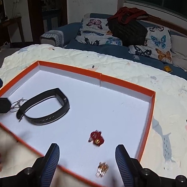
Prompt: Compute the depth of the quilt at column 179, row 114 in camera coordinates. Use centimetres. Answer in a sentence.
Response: The z-distance from the camera to the quilt at column 179, row 114 is 22.2 cm.

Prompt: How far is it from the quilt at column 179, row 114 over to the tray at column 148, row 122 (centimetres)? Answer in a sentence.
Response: The straight-line distance between the quilt at column 179, row 114 and the tray at column 148, row 122 is 11.2 cm.

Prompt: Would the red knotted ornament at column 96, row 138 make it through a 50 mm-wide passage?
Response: Yes.

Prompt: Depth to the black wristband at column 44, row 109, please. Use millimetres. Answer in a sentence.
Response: The range from the camera to the black wristband at column 44, row 109 is 230 mm.

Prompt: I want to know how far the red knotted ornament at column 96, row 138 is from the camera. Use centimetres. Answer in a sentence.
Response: The estimated depth of the red knotted ornament at column 96, row 138 from the camera is 18.2 cm.

